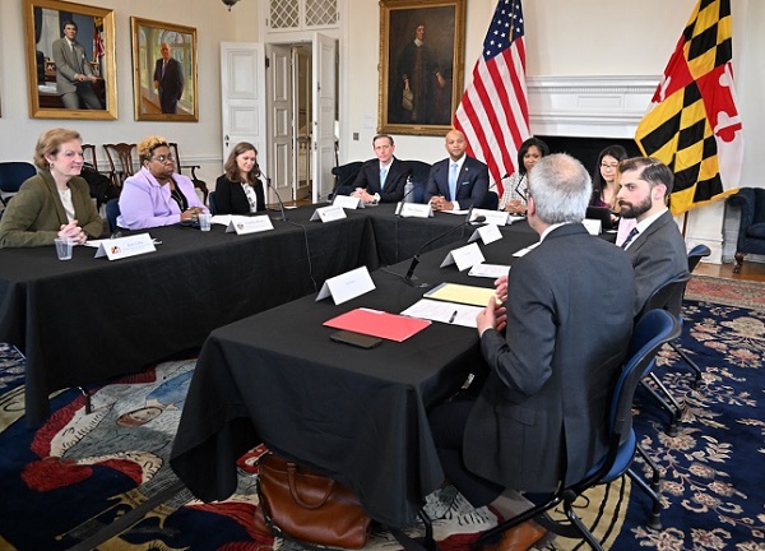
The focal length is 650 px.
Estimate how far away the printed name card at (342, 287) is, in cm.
223.2
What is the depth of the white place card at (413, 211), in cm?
437.9
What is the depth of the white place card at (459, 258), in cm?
277.9
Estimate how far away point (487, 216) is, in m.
4.062
